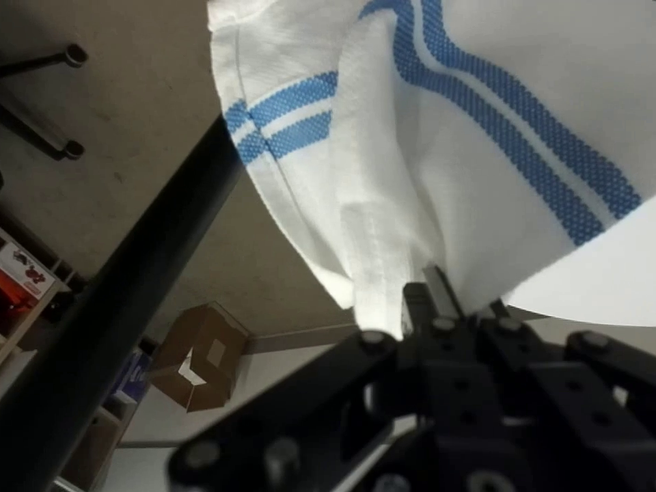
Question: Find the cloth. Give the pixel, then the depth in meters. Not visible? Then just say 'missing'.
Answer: (514, 109), 0.17m

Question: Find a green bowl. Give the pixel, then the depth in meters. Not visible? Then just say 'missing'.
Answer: missing

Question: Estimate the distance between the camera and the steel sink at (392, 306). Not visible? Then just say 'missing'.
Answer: missing

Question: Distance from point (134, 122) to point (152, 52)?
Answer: Estimated: 0.31m.

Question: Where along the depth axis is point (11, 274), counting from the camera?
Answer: I'd estimate 2.16m.

